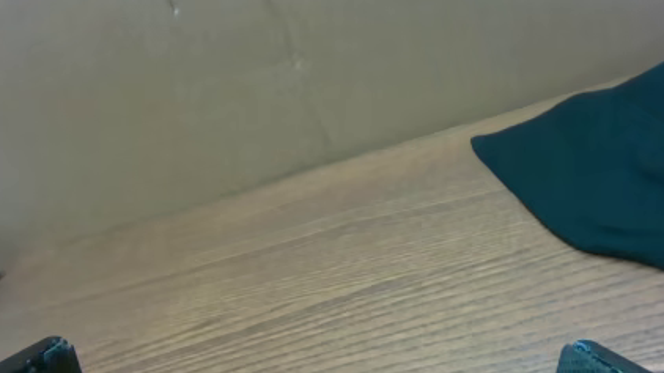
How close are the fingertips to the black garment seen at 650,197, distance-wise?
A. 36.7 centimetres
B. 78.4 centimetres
A
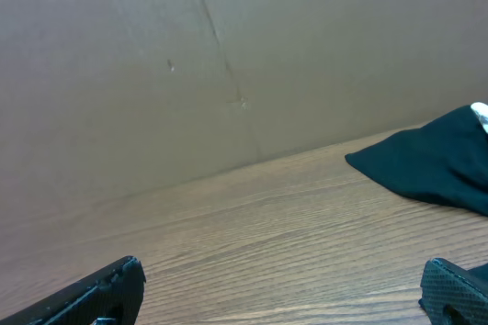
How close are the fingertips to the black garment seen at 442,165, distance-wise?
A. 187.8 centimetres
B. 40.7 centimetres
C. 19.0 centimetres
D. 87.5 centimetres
B
